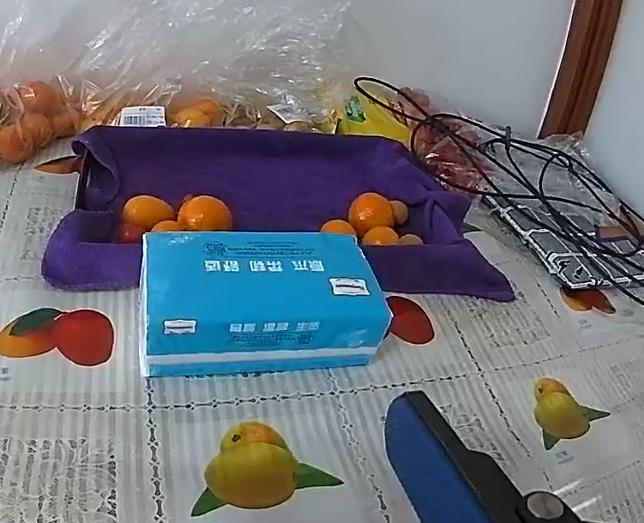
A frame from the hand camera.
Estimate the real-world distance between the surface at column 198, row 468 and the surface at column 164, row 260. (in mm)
131
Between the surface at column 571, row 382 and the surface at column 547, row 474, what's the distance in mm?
106
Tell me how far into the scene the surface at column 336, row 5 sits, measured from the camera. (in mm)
579
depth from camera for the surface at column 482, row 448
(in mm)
335
